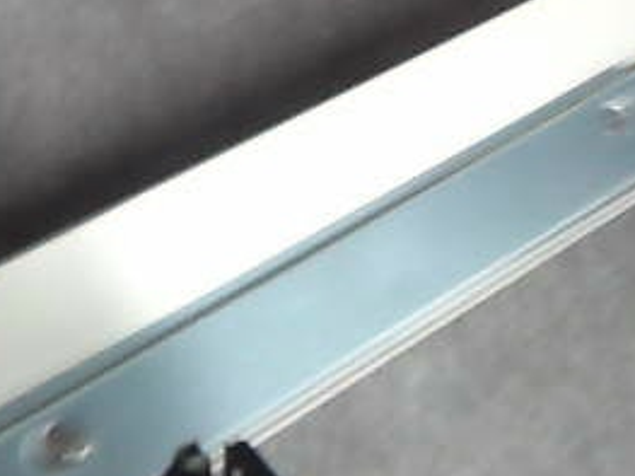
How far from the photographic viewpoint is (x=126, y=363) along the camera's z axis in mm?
157

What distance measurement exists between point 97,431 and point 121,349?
0.041 feet

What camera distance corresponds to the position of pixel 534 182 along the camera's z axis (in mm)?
196

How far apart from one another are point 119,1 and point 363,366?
0.09m

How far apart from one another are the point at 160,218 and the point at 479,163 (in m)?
0.06

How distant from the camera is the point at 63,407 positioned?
15.2 cm

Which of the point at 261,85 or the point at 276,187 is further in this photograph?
the point at 261,85

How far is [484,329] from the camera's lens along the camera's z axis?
23.3 centimetres

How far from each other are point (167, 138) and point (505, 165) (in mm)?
65

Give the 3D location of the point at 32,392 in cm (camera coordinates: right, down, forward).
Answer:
(-4.0, 2.2, 15.2)

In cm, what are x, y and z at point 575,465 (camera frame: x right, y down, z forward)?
(5.3, 4.7, 23.4)

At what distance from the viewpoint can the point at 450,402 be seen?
0.23 meters

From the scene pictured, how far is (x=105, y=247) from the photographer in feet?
0.53

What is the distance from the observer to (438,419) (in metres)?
0.22

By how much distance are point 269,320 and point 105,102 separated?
6.6cm

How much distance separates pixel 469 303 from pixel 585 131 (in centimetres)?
4.3

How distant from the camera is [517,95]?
0.20 meters

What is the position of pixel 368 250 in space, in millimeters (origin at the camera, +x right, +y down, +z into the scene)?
(8, 2, 179)

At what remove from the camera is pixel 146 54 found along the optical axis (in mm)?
215
